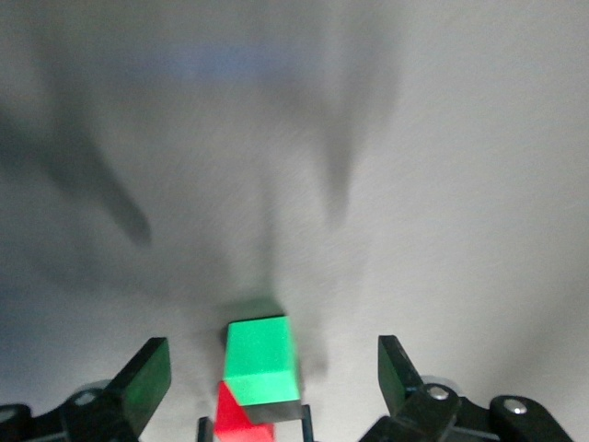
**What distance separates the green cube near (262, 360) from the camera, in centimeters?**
18.8

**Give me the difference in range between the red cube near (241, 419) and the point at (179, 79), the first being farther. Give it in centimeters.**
9.9

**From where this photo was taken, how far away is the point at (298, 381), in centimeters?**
26.6

